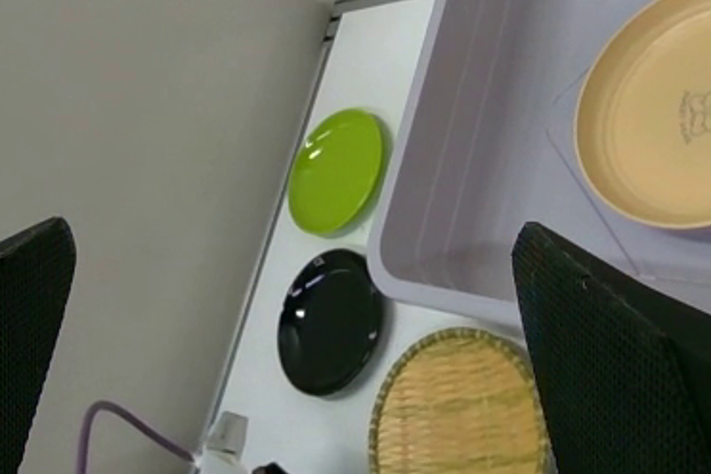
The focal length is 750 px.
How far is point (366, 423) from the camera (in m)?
0.698
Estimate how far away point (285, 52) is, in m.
1.014
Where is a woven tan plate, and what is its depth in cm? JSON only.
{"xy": [459, 450], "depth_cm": 60.7}
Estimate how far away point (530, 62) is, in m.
0.701
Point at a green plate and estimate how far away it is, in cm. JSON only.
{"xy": [339, 163], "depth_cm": 85.9}
